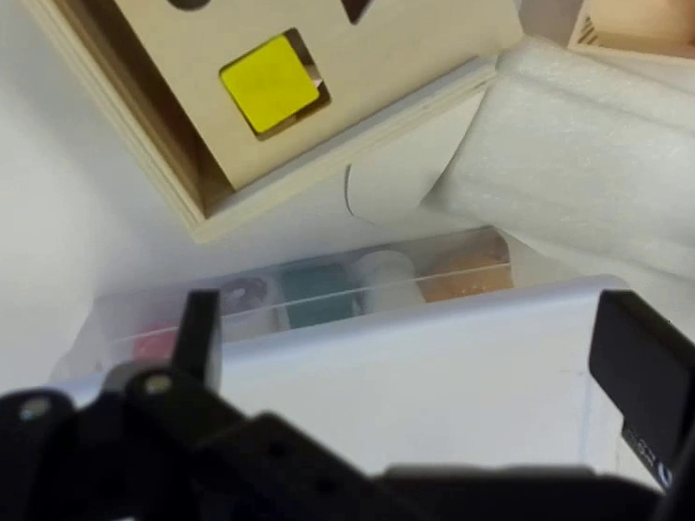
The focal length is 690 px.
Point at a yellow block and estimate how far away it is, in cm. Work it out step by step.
Position in the image: (270, 84)
Endpoints: (236, 106), (303, 63)
Span in the image = √((303 − 236)² + (106 − 63)²) = 80 px
Actual span ≈ 3.1 cm
Depth = focal length × actual span / span in the image = 690 × 3.1 / 80 = 26.7 cm
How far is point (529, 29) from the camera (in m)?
0.394
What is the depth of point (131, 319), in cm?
45.4
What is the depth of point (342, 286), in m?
0.444
